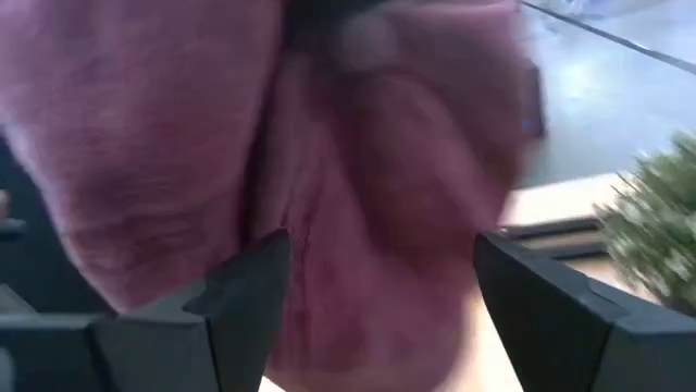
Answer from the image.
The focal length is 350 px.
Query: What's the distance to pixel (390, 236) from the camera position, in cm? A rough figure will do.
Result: Pixel (390, 236) sits about 12 centimeters away.
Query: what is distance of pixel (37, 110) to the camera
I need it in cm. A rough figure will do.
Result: Depth: 9 centimeters.
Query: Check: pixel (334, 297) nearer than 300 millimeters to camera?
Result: yes
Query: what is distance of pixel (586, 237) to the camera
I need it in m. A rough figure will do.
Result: That's 0.53 meters.
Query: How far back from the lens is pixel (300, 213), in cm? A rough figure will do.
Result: Somewhere near 11 centimeters.
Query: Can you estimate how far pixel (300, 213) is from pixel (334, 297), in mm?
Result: Estimated: 29 millimeters.
